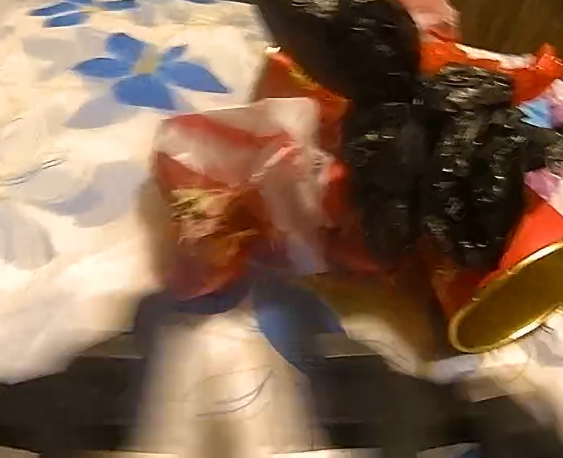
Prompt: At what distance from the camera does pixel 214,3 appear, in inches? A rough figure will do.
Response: About 17 in.

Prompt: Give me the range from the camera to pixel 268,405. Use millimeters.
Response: About 157 mm.

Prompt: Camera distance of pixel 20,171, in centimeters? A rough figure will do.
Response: About 20 cm.

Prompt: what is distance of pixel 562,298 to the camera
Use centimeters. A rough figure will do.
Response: About 19 cm.

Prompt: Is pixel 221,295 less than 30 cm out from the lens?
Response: Yes.

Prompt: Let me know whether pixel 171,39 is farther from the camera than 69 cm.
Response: No.

